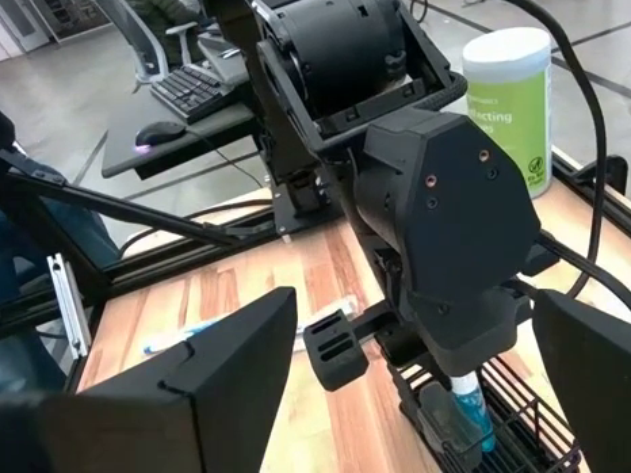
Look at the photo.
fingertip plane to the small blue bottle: 172mm.
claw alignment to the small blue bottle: 64mm right and 187mm down.
